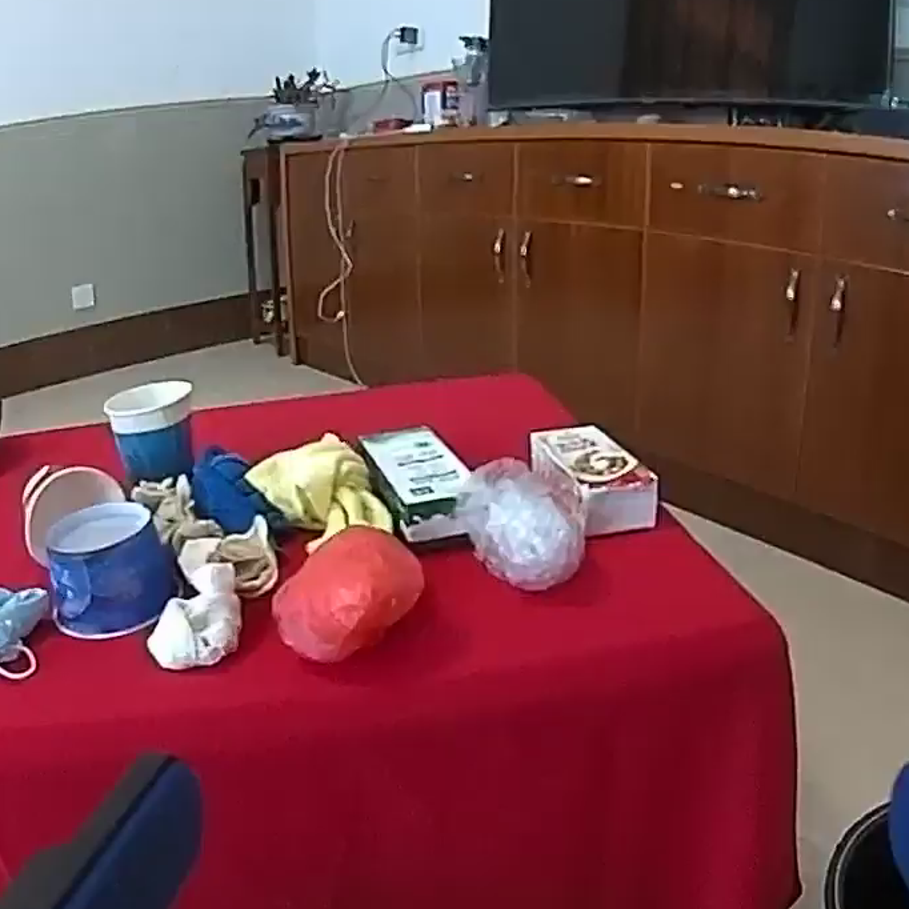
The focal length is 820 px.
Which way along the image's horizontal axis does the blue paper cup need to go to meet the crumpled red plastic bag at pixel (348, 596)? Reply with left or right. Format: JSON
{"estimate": "right"}
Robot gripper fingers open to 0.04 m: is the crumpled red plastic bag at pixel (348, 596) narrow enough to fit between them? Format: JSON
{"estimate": false}
